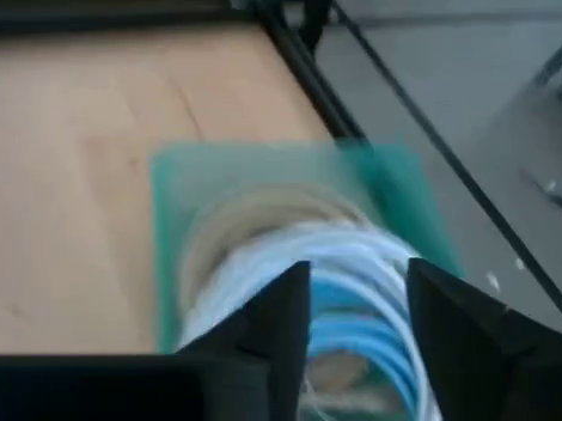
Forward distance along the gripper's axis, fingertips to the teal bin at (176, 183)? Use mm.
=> 171 millimetres
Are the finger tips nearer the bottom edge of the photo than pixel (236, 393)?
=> No
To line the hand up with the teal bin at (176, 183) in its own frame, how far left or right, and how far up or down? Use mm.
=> Left 115 millimetres, down 26 millimetres
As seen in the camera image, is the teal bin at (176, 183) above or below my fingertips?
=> Above
